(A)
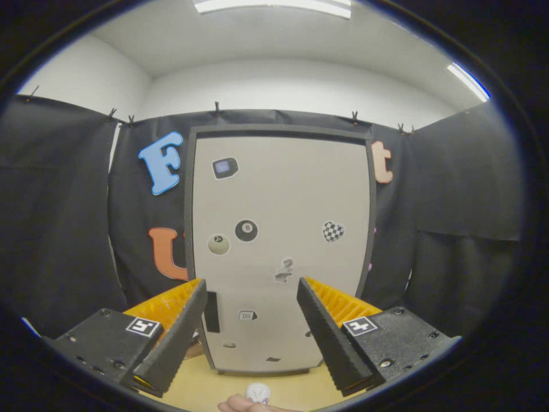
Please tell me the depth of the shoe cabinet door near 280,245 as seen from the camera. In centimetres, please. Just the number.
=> 31.6
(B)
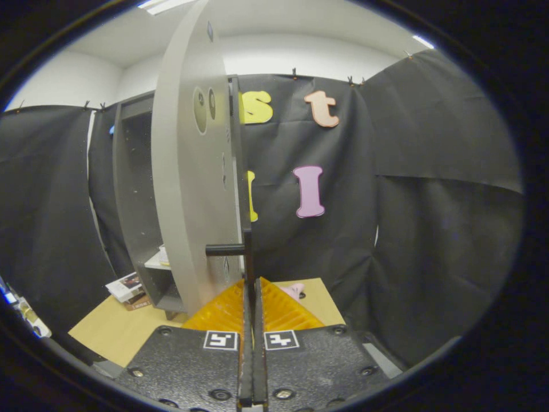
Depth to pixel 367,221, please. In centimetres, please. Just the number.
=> 96.2
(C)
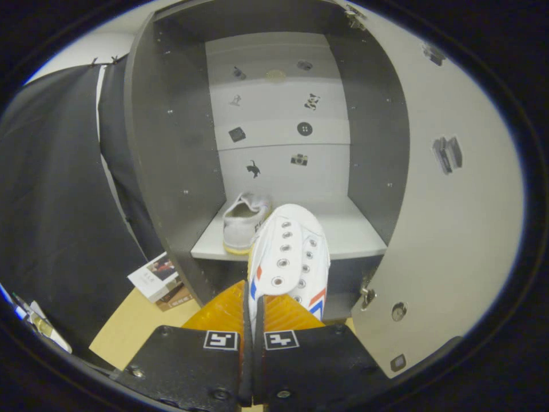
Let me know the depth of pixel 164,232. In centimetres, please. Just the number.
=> 23.6
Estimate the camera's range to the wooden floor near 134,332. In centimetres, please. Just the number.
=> 30.8
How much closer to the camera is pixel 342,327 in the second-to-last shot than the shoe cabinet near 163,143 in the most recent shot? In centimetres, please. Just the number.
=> 16.3
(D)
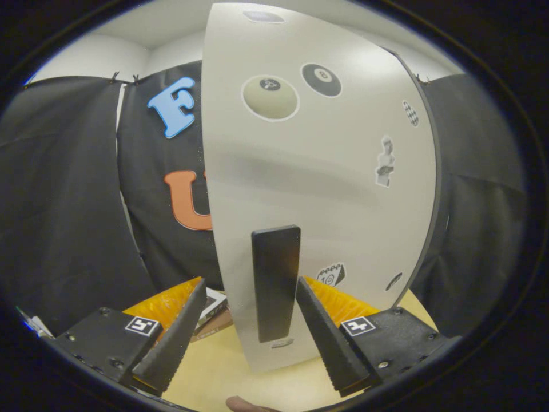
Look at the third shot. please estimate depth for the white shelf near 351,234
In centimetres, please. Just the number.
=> 33.4
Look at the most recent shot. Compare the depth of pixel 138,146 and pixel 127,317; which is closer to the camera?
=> pixel 127,317
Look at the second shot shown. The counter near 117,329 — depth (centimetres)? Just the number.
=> 35.2
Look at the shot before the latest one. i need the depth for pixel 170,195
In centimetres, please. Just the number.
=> 25.5
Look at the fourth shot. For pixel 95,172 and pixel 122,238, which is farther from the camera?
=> pixel 122,238
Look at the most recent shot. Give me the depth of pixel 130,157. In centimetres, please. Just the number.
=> 62.2
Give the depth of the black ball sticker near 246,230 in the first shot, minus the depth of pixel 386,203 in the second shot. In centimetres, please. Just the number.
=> -58.6
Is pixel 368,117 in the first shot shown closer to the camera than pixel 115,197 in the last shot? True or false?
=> false
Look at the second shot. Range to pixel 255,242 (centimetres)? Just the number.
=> 94.1
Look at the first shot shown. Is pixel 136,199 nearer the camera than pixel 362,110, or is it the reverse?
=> pixel 136,199
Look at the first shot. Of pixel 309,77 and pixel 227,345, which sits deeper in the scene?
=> pixel 309,77
